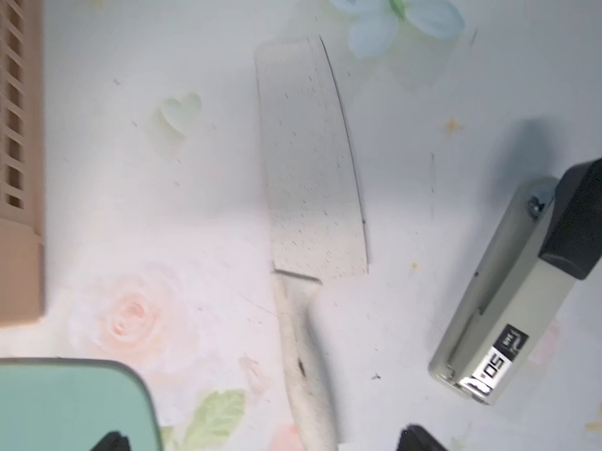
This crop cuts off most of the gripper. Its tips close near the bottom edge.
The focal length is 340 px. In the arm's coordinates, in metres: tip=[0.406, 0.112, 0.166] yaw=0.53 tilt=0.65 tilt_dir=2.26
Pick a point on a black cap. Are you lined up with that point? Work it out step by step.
Black cap: at (599, 187)
Where the gripper would land if it went straight down: (278, 362)
Error right in the picture ≈ 0.181 m
Error up in the picture ≈ 0.099 m
Picture right, in the arm's axes = (cos(yaw), sin(yaw)) = (cos(0.53), sin(0.53)) = (0.863, 0.506)
Picture up, in the arm's axes = (-sin(yaw), cos(yaw)) = (-0.506, 0.863)
Move = error right * picture right + error up * picture up = 0.181 * (0.863, 0.506) + 0.099 * (-0.506, 0.863) = (0.106, 0.177) m
Target = tip + move = (0.406, 0.112) + (0.106, 0.177) = (0.512, 0.289) m
Distance to move = sqrt(0.106^2 + 0.177^2) = 0.206 m
Lined up (within 0.02 m)? 0.206 >= 0.02, so no
